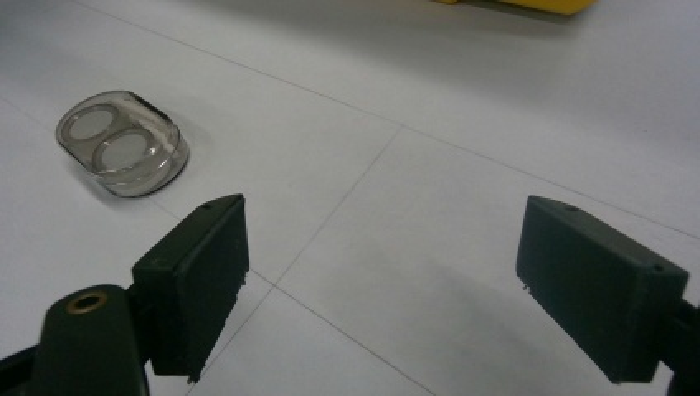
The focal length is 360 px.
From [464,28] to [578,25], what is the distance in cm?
6.4

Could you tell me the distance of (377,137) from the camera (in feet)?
0.55

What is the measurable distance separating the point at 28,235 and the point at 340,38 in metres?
0.18

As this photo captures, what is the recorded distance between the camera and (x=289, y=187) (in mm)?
155

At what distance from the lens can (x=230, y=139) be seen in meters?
0.17

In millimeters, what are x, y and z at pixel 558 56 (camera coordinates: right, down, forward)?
(111, -75, 189)

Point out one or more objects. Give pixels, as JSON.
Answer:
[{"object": "organizer", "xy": [529, 4]}]

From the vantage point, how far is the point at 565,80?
179mm

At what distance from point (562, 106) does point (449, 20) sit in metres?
0.09

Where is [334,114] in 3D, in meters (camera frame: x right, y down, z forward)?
(-0.007, -0.041, 0.178)

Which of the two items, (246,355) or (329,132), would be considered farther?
(329,132)

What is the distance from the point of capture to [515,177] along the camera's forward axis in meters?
0.15

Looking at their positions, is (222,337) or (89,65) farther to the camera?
(89,65)

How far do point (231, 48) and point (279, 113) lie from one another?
73 mm

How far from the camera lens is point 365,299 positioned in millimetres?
124

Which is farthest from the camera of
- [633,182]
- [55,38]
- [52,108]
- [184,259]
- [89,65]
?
[55,38]

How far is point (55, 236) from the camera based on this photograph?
151 mm

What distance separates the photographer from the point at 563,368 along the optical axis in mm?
107
